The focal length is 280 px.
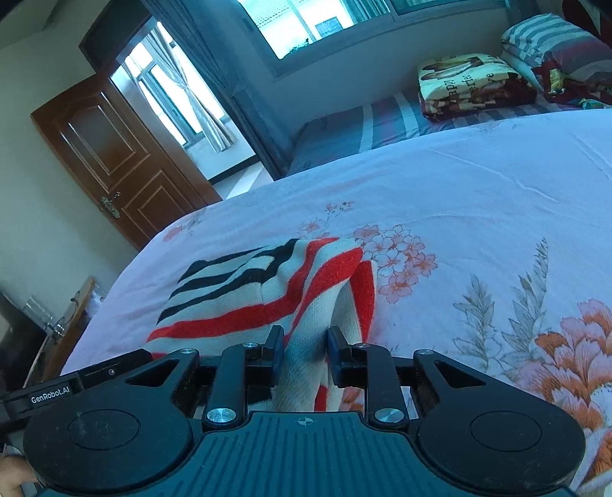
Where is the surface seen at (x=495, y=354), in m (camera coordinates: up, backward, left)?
(-0.056, -0.140, -0.118)

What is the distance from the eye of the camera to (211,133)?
3348 millimetres

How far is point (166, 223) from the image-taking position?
81.79 inches

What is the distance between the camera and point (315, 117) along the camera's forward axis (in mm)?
1676

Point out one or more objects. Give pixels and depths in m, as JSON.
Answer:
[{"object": "wooden door", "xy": [114, 161], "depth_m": 1.704}]

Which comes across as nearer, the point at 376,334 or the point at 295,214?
the point at 376,334

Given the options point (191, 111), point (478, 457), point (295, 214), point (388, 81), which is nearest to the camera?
point (478, 457)

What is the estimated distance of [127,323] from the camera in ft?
1.325

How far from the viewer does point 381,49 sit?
1270 millimetres

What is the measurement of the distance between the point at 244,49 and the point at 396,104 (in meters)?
1.020

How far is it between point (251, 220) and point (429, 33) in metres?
1.629

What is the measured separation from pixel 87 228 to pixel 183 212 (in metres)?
0.846

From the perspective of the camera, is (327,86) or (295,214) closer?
(295,214)

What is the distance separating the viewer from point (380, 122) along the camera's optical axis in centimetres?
121.0

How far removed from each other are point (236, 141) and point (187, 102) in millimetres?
974

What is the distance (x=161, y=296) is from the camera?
1.335 ft

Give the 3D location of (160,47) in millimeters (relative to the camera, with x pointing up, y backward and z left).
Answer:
(2882, -2619, 1924)

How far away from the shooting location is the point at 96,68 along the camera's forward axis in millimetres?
1480
